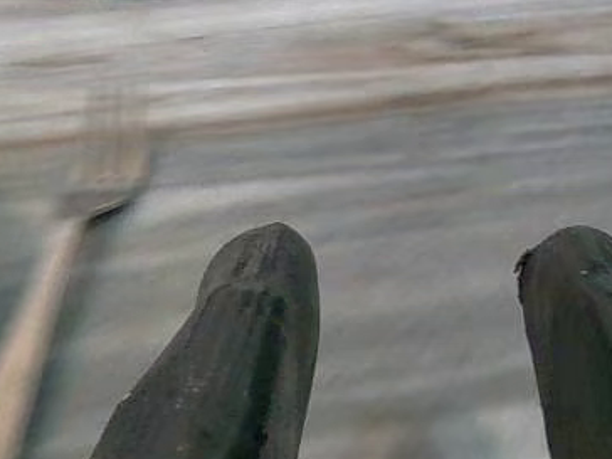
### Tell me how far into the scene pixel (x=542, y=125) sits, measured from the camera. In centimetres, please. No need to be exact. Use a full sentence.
The camera is separated from pixel (x=542, y=125) by 22 cm.

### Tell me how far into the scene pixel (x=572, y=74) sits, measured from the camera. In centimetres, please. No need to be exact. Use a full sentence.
The camera is separated from pixel (x=572, y=74) by 25 cm.

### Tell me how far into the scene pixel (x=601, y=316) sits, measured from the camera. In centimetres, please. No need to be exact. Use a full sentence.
The camera is separated from pixel (x=601, y=316) by 7 cm.

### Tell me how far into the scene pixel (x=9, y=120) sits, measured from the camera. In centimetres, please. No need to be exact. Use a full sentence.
The camera is separated from pixel (x=9, y=120) by 26 cm.

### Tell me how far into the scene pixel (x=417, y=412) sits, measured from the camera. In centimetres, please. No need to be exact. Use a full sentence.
The camera is separated from pixel (x=417, y=412) by 14 cm.

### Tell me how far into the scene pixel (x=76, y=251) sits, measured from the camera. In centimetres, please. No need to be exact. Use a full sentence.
The camera is separated from pixel (x=76, y=251) by 19 cm.

